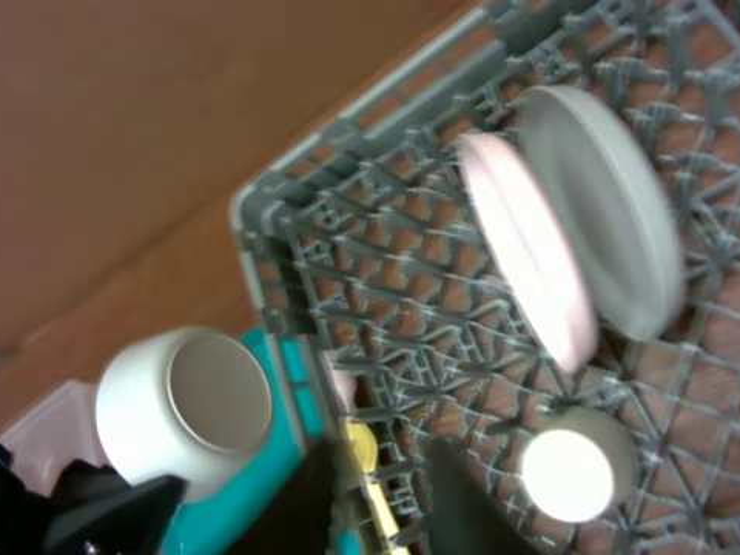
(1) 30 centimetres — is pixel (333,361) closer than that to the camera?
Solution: Nope
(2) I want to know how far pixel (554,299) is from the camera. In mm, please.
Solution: 288 millimetres
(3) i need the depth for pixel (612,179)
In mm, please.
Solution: 258 millimetres
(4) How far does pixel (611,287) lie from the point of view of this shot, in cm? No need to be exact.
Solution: 38 centimetres
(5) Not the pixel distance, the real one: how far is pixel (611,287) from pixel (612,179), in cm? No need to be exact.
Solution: 14 centimetres
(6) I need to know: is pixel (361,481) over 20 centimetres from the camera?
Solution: Yep
